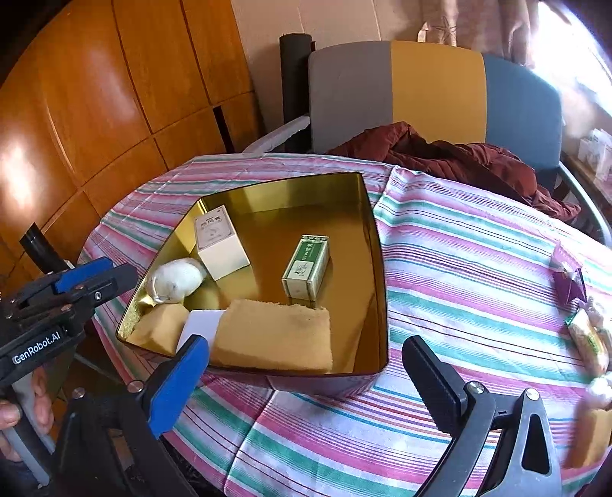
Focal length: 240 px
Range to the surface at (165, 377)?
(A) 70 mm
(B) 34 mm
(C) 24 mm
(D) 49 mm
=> A
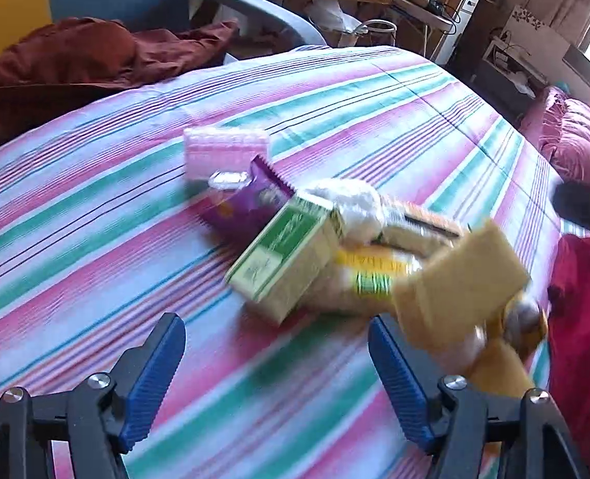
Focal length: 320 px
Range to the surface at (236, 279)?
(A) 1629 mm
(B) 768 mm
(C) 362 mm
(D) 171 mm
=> D
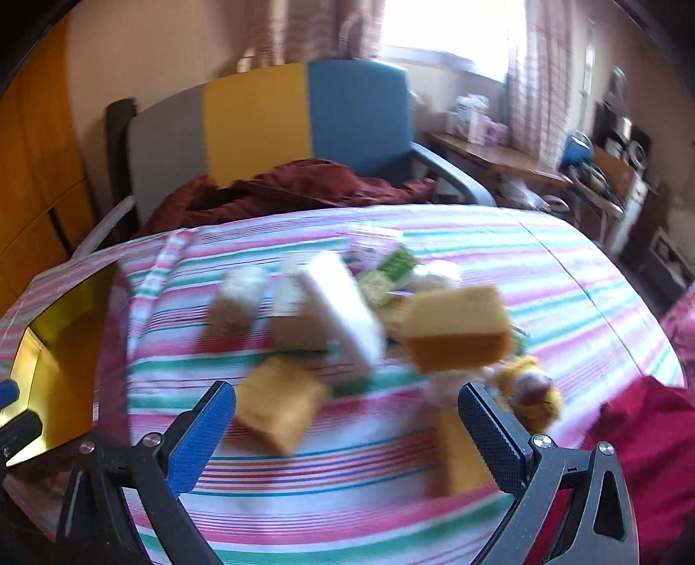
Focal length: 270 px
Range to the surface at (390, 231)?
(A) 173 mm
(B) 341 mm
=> B
